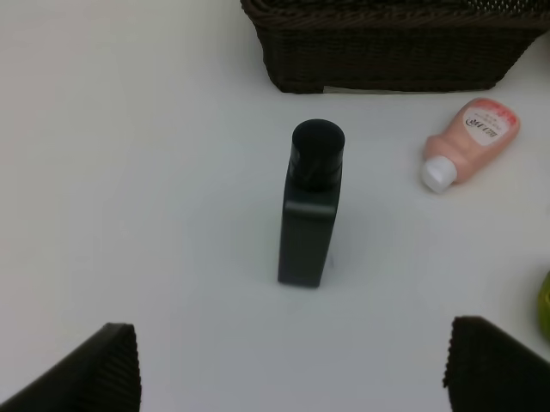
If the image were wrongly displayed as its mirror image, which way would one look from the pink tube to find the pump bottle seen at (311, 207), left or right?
right
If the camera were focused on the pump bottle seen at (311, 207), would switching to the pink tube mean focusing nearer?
no
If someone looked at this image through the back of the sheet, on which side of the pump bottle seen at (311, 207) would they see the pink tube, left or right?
left
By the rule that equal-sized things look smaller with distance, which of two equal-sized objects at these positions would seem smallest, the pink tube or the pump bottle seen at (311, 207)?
the pink tube
